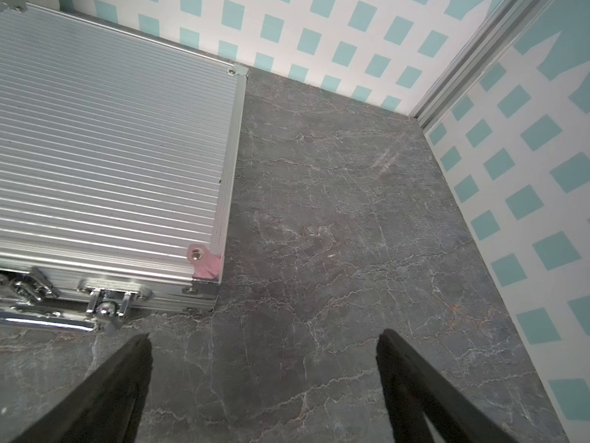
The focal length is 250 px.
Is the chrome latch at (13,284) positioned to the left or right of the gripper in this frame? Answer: left
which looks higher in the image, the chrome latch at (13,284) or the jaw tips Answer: the chrome latch at (13,284)
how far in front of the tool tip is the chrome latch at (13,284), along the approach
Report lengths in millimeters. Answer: 34
